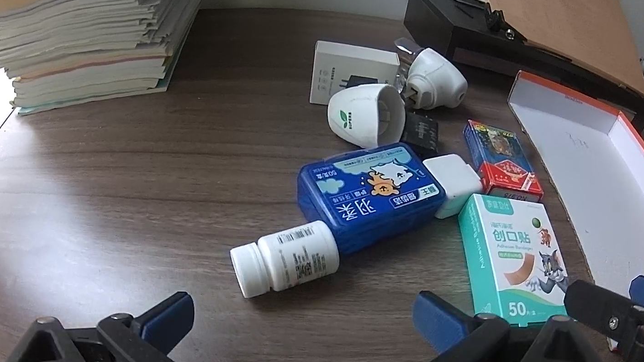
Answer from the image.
In the real world, how long is the white pill bottle?
56 millimeters
How far back from the lens is the red-and-blue pack near (505, 172)?
253 millimeters
Width across the white pill bottle, please.
30 millimeters
Which one is more in the foreground, the white pill bottle or the blue plastic case?
the white pill bottle
Farther one, the bandage box near (517, 273) or the small white box near (340, 65)?
the small white box
Jaw opening for the blue plastic case?
61 millimeters
